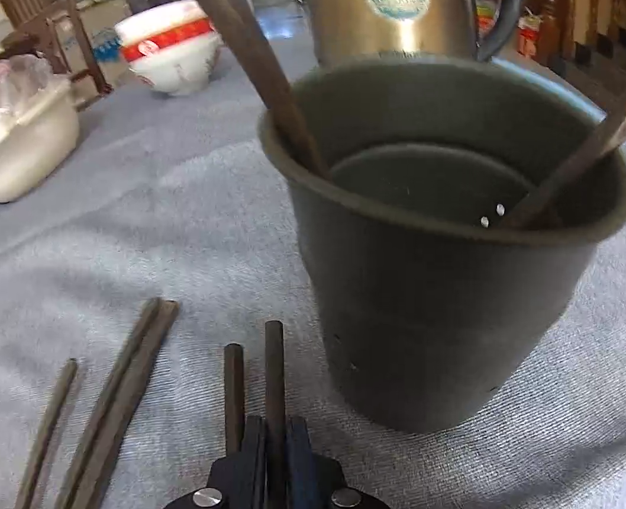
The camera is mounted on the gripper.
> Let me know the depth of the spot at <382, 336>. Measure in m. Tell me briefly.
It's 0.070 m away.
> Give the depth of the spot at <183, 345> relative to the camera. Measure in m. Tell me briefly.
0.152 m or so.
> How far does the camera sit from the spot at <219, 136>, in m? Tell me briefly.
Depth: 0.284 m.
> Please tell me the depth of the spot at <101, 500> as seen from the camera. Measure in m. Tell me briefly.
The depth is 0.104 m.
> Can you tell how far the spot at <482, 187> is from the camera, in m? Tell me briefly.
Close to 0.109 m.
